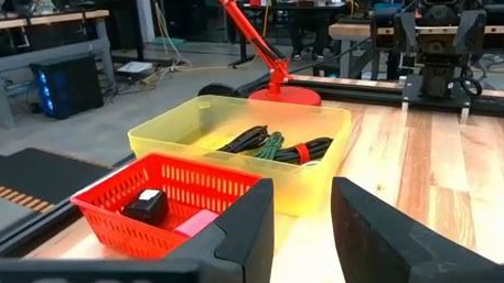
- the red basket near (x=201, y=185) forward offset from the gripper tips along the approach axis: 10in
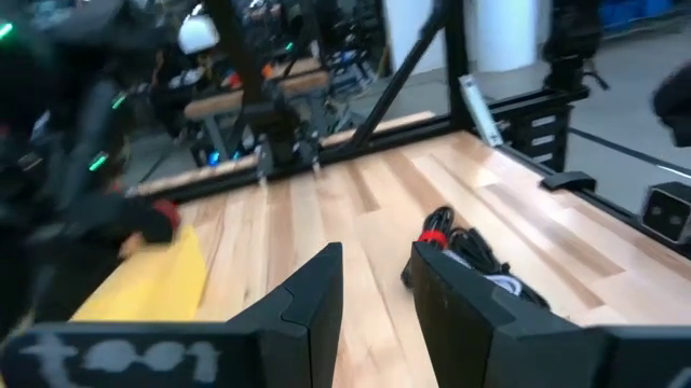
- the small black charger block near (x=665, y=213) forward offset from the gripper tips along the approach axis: 8in
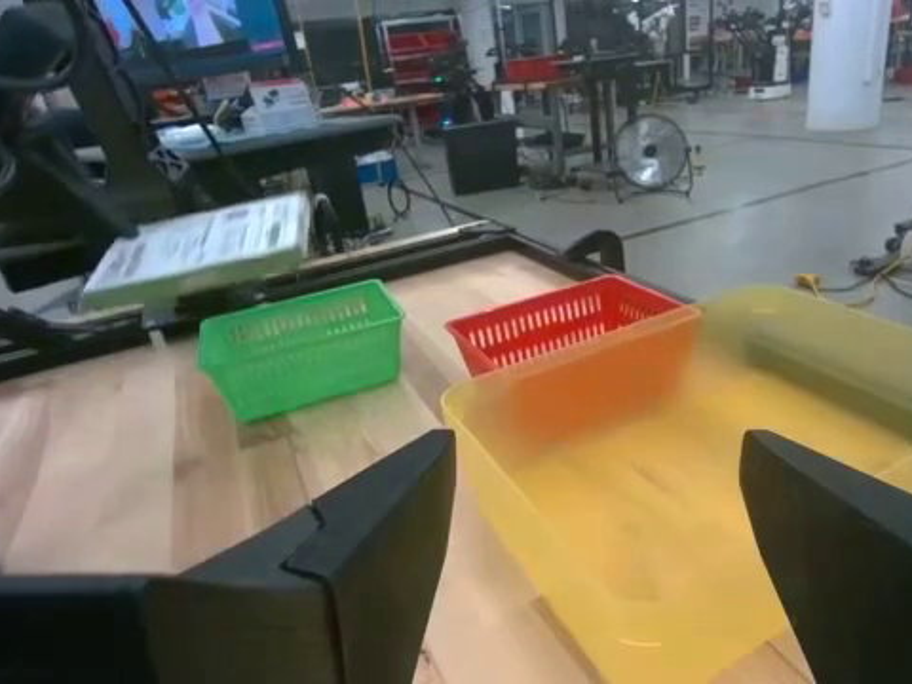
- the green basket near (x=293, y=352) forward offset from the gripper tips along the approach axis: 13in
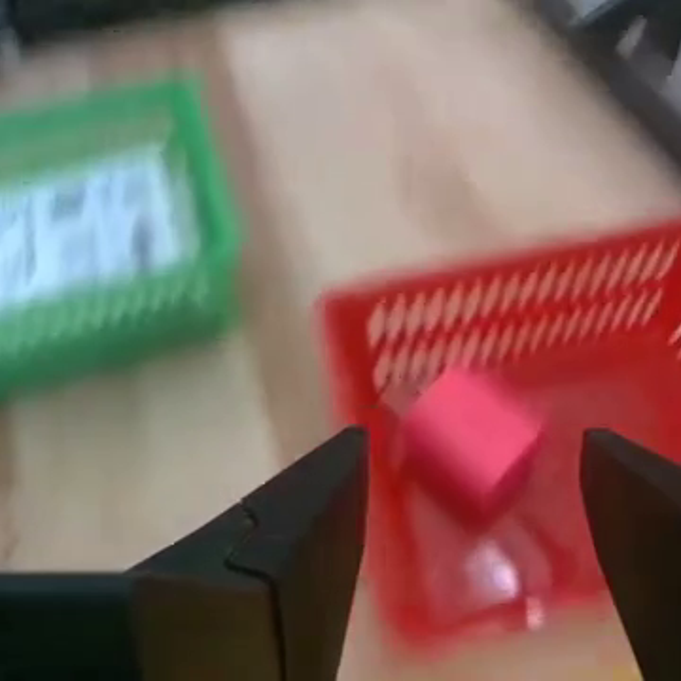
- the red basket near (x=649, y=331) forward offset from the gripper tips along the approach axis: 6in
